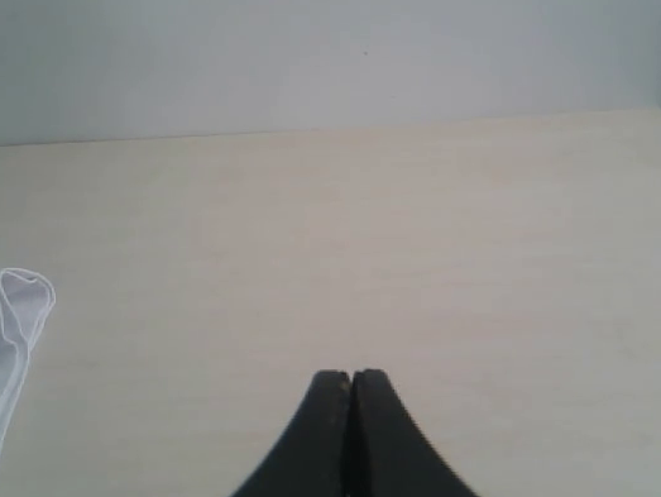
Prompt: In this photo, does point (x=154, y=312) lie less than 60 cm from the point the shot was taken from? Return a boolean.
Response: True

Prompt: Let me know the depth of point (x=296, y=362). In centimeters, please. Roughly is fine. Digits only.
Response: 37

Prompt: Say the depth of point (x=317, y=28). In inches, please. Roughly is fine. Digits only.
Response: 23

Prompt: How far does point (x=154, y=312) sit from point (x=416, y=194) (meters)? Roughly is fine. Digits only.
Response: 0.24

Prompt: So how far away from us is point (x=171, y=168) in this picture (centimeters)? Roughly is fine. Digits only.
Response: 58

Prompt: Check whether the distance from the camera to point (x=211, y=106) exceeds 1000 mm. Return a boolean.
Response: False

